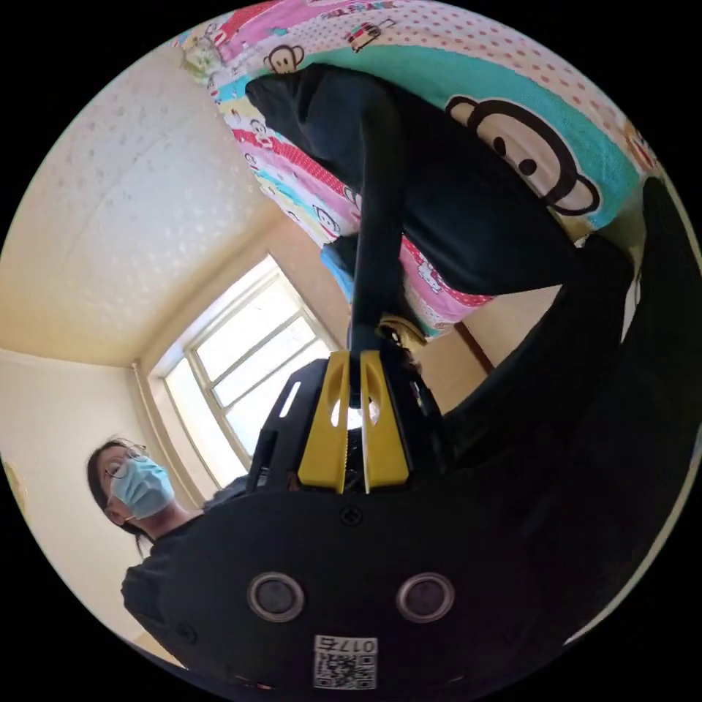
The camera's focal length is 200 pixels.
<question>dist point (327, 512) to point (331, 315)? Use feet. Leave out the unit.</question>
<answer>5.2</answer>
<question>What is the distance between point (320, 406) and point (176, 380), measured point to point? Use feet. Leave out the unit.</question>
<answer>9.3</answer>
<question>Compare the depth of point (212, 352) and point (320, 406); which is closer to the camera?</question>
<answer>point (320, 406)</answer>
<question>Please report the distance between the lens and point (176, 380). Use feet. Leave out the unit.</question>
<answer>6.4</answer>
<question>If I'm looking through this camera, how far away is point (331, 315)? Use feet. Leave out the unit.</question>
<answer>5.2</answer>
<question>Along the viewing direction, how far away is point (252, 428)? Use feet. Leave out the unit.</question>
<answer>6.1</answer>
